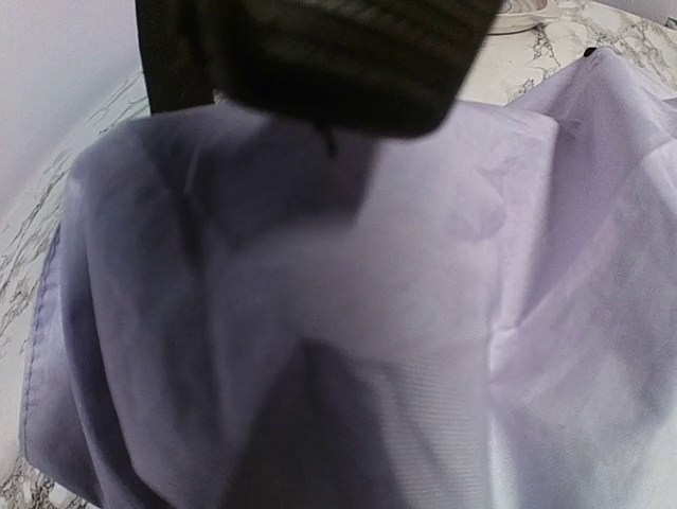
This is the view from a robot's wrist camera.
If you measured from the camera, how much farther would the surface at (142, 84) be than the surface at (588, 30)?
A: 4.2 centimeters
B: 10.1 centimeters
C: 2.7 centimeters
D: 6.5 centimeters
B: 10.1 centimeters
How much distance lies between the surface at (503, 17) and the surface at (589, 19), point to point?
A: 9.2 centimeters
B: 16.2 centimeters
B: 16.2 centimeters
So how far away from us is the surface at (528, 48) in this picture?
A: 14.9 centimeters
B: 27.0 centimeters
B: 27.0 centimeters
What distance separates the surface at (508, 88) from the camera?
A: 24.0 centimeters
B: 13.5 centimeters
A: 24.0 centimeters
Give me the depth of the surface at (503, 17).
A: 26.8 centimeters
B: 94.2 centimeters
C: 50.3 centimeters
A: 26.8 centimeters
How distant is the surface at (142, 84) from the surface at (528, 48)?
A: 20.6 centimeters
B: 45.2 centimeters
B: 45.2 centimeters
